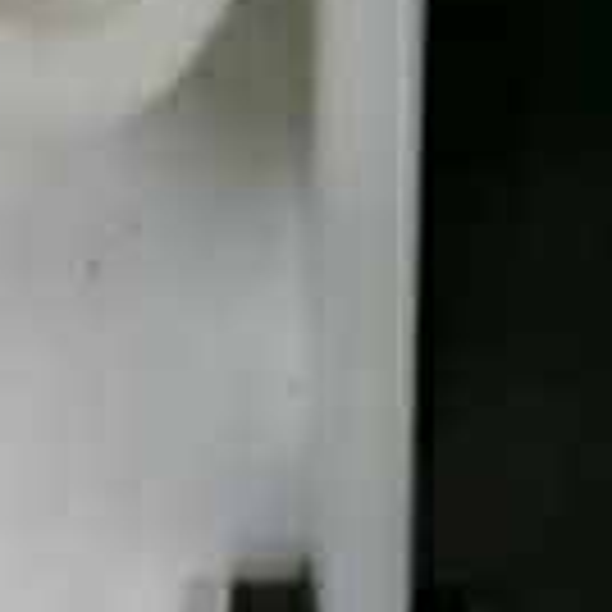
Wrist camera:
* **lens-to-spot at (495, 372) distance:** 3.9 inches.
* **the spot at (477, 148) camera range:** 3.6 inches.
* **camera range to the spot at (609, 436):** 4.0 inches.
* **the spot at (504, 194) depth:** 3.7 inches.
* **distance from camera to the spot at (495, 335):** 3.8 inches.
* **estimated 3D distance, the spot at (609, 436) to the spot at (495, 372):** 0.7 inches.
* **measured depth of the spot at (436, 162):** 3.6 inches.
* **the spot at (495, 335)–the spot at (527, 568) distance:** 0.8 inches.
